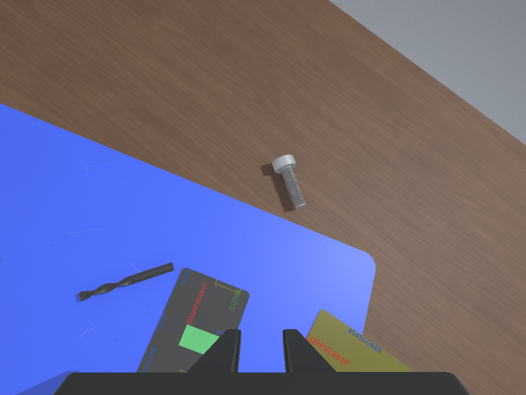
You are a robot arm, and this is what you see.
Across and up/down, how far is the bolt from where the TCP is pointing?
a. 2 cm right; 4 cm up
b. 2 cm left; 4 cm up
c. 2 cm left; 4 cm down
d. 2 cm right; 4 cm down
-> a
How close are the fingertips to the card at <193, 322>, distance-wise?
a. 24 cm
b. 11 cm
c. 51 cm
-> b
how much do i slide the jaws over and up or down so they're lined up on the card at <349, 347>
a. 7 cm right; 8 cm down
b. 7 cm right; 8 cm up
c. 7 cm left; 8 cm up
d. 7 cm left; 8 cm down
-> a
the 3d offset from hand to point <278, 4> in hand frame
a. 2 cm right; 21 cm down; 27 cm forward
b. 2 cm right; 21 cm up; 27 cm forward
-> b
Does the direction the gripper faces take it within 4 cm of the drill bit?
a. Yes
b. No
-> b
How far do you have to raise or lower the gripper, in its own frame, to point straight at point <115, 359>?
a. 6 cm up
b. 6 cm down
-> b
is the gripper right of point <164, 173>
a. No
b. Yes
-> b
Q: lateral offset of point <115, 359> from the end effector's fingertips.
a. 10 cm right
b. 10 cm left
-> b
